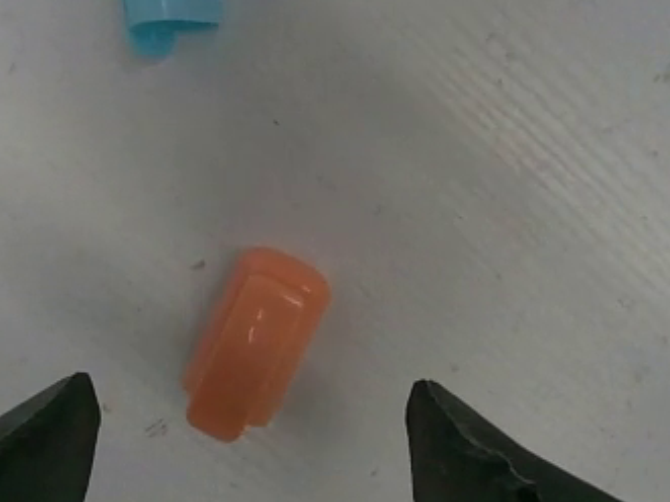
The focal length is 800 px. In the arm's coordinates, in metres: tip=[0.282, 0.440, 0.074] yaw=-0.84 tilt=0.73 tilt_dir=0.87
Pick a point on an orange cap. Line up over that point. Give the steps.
Orange cap: pixel (272, 306)
Spot straight below the gripper: (278, 352)
Offset right in the picture: about -0.001 m
Offset up in the picture: about 0.011 m
Picture right, in the arm's axes = (cos(yaw), sin(yaw)) = (cos(-0.84), sin(-0.84)) = (0.667, -0.745)
Picture up, in the arm's axes = (-sin(yaw), cos(yaw)) = (0.745, 0.667)
Move = offset right * picture right + offset up * picture up = -0.001 * (0.667, -0.745) + 0.011 * (0.745, 0.667) = (0.008, 0.008) m
Goal = tip + move = (0.282, 0.440) + (0.008, 0.008) = (0.290, 0.448) m
Length of the move = sqrt(0.008^2 + 0.008^2) = 0.011 m
Lined up before moving (within 0.02 m)? 0.011 < 0.02, so yes
